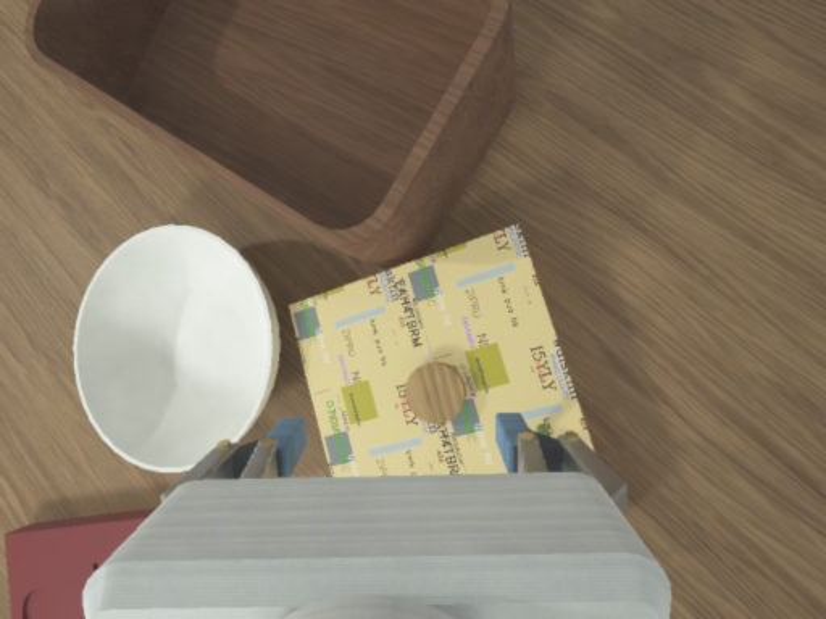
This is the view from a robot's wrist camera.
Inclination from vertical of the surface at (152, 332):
59°
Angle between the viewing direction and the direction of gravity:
16°
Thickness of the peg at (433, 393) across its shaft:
4 cm
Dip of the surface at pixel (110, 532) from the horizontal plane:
0°
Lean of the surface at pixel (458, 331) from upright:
90°
